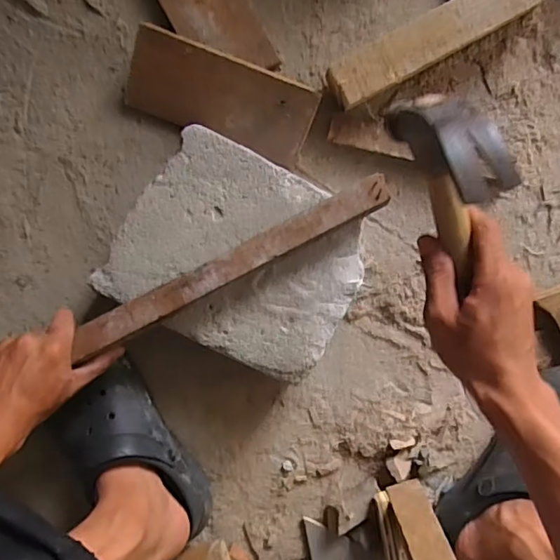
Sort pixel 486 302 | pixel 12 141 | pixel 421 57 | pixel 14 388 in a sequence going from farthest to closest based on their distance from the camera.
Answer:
pixel 12 141 > pixel 421 57 > pixel 14 388 > pixel 486 302

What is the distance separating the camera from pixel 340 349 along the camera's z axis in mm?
620

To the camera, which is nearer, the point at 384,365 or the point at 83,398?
the point at 83,398

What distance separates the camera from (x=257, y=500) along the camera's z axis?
0.635 metres

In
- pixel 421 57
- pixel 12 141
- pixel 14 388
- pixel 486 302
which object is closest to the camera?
pixel 486 302

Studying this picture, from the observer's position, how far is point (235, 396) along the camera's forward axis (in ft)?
2.052

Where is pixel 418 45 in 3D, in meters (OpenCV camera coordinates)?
(0.143, -0.242, 0.536)

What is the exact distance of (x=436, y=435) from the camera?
2.049ft

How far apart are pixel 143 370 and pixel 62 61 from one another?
364mm

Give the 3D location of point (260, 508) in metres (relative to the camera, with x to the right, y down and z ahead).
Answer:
(-0.024, 0.280, 0.637)

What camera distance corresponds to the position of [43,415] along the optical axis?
47.6 cm

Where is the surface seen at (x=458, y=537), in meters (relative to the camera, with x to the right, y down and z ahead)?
(0.198, 0.286, 0.577)

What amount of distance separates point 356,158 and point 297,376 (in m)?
0.254

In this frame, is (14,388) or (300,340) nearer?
(14,388)

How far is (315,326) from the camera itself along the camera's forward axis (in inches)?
21.44

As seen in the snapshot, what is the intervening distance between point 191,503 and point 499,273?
41.8 centimetres

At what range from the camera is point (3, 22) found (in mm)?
579

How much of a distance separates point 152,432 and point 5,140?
37.0 cm

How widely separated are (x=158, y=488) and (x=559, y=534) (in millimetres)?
379

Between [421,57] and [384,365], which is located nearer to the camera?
[421,57]

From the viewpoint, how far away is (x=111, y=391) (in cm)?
54.9

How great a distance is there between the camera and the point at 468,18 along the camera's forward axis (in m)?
0.535

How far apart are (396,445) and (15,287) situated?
484 mm
